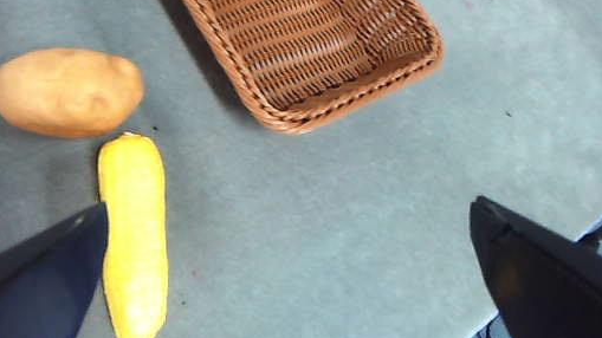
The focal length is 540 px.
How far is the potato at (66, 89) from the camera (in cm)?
36.0
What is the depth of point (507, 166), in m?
0.510
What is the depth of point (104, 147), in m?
0.359
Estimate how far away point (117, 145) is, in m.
0.355
